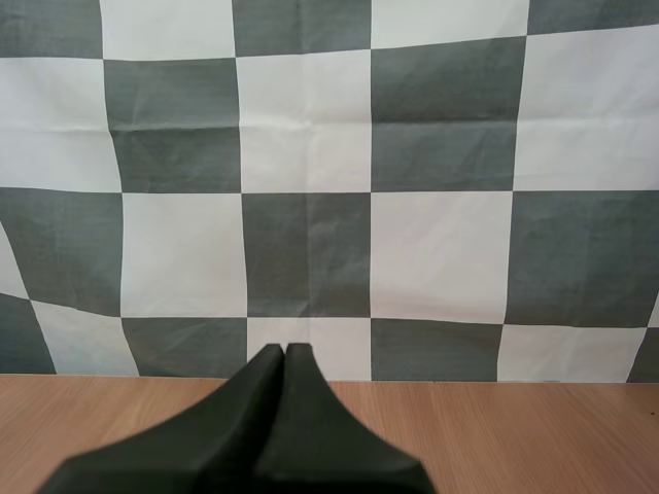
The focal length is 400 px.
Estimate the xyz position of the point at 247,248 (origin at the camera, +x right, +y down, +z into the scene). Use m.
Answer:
(-0.104, -0.003, 0.495)

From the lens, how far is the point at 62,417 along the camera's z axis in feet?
1.444

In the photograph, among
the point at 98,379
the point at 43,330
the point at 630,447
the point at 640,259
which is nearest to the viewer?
the point at 630,447

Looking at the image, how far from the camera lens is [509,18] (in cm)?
39.9

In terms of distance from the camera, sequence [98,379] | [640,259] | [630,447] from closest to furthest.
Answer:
1. [630,447]
2. [640,259]
3. [98,379]

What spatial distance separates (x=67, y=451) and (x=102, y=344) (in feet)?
0.520

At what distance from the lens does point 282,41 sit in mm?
445

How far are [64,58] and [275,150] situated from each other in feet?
0.880

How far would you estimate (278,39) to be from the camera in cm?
44.5

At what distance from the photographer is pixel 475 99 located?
0.426m

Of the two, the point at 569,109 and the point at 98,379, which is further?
the point at 98,379

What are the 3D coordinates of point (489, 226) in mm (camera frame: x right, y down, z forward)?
(179, -28, 452)

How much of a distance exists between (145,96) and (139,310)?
264 millimetres

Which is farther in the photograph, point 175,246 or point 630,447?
point 175,246

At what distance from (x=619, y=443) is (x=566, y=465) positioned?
2.84 inches

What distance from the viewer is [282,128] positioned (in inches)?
18.38

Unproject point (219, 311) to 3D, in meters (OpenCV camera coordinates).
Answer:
(-0.142, 0.077, 0.508)

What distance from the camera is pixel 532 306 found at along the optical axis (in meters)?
0.462

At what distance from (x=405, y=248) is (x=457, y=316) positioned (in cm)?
10.4

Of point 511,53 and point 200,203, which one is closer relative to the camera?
point 511,53

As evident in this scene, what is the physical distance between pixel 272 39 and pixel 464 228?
306 millimetres

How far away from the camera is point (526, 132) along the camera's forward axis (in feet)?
1.398

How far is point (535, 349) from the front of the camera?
0.479m
